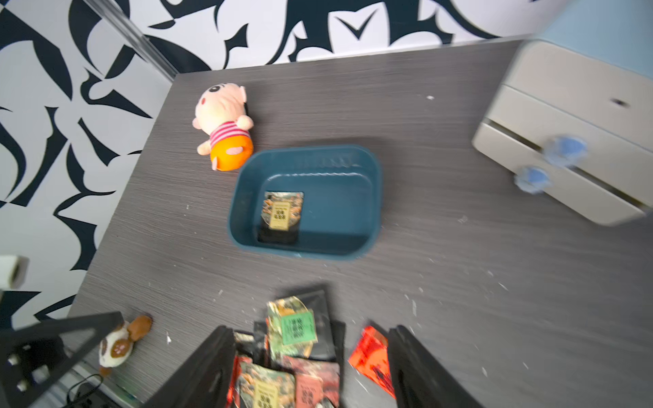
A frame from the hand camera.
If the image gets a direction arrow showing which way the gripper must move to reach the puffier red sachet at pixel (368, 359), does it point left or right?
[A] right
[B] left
A
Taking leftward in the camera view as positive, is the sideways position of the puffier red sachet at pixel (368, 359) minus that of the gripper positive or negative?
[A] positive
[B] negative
B
